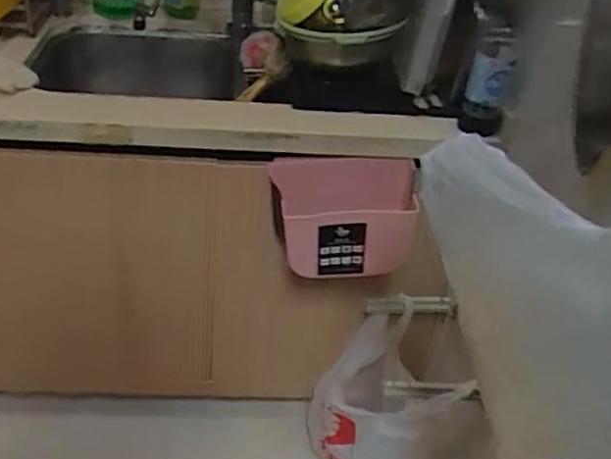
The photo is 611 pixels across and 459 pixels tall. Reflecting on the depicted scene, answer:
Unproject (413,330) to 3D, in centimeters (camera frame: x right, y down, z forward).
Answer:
(22.1, 20.6, 128.1)

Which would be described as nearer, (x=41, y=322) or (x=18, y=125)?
(x=18, y=125)

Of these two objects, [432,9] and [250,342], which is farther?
[250,342]

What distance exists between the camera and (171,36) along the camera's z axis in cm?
128.1

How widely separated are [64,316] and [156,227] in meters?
0.353

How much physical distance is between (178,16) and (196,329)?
2.255 feet

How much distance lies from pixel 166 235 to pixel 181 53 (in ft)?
1.296

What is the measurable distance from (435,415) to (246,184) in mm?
504

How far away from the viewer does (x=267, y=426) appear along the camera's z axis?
1446 mm

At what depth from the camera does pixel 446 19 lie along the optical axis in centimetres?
110.2

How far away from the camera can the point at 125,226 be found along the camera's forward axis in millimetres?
1165

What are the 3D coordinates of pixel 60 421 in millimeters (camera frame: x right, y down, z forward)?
(-565, 442, 1381)

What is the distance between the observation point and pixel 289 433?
1426mm

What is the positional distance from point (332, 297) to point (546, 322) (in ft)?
2.611

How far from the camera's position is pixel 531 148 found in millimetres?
1103

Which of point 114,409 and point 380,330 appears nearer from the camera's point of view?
point 380,330

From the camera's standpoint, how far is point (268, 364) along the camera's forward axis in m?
1.382

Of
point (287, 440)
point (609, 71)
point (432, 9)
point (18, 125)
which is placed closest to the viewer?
point (609, 71)

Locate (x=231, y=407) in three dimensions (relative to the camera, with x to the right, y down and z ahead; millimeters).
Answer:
(-181, 434, 1494)

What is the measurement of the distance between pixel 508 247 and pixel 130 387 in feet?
3.912

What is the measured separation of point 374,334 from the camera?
1.267 m

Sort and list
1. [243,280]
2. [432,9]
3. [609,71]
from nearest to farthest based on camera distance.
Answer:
[609,71], [432,9], [243,280]

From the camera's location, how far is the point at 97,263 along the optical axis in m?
1.244
